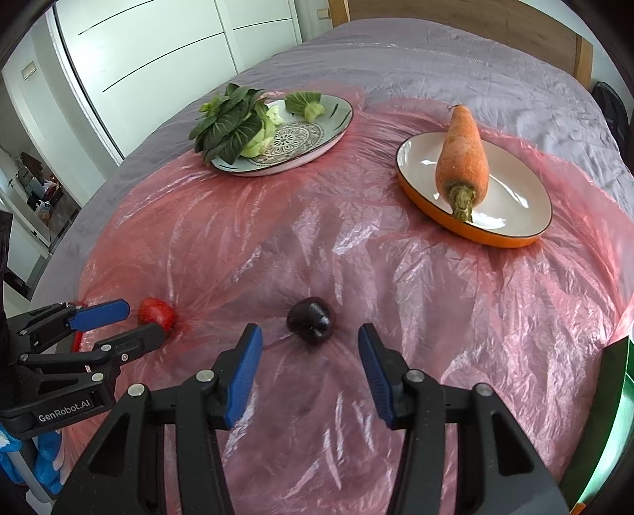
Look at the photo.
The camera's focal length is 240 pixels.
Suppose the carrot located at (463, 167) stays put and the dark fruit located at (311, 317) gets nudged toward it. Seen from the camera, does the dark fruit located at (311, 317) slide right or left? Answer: right
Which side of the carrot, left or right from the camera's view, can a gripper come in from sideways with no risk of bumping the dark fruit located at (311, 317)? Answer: right
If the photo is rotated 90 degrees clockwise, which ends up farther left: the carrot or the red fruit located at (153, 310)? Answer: the red fruit
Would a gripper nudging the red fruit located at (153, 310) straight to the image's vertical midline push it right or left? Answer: right
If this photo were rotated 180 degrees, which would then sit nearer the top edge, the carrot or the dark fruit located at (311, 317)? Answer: the dark fruit
